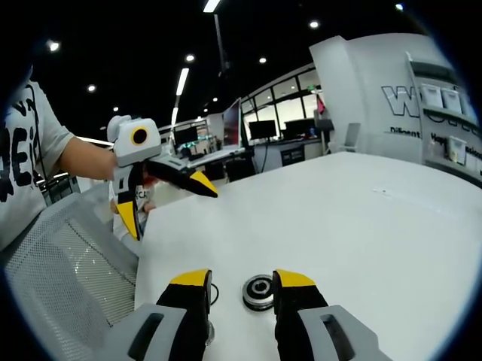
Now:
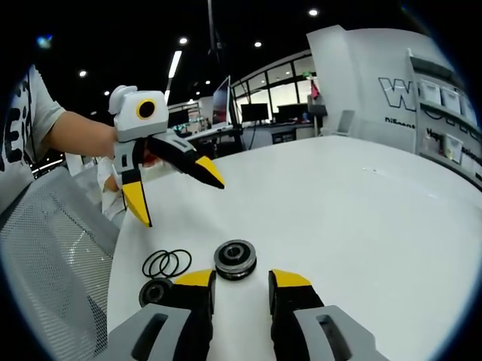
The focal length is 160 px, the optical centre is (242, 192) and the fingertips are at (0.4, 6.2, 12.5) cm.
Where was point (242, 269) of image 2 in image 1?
[268, 302]
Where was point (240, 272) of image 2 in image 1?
[266, 304]
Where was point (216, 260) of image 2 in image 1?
[244, 293]
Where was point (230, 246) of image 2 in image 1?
[257, 281]
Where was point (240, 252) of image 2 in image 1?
[266, 287]
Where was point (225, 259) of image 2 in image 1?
[252, 293]
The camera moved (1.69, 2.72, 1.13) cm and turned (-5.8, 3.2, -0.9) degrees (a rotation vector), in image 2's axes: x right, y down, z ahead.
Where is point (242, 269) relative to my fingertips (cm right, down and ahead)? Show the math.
Match in image 1: (268, 302)
Lens distortion: too large to triangulate
Estimated depth ≈ 13.1 cm
Right of the camera ≈ 0.0 cm
Down from the camera ≈ 6.9 cm
Offset = (right, down, depth) − fingertips = (0.0, 6.9, 13.1) − (0.4, 6.2, 12.5) = (-0.4, 0.7, 0.6) cm
Would the fingertips close on that exact spot? maybe
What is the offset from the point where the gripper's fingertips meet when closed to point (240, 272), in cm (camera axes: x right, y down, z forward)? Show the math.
Match in image 1: (266, 304)
Lens distortion: too large to triangulate
Estimated depth ≈ 13.2 cm
Right of the camera ≈ -0.2 cm
Down from the camera ≈ 7.3 cm
Offset = (right, down, depth) − fingertips = (-0.2, 7.3, 13.2) − (0.4, 6.2, 12.5) = (-0.6, 1.1, 0.7) cm
Would the fingertips close on that exact spot? maybe
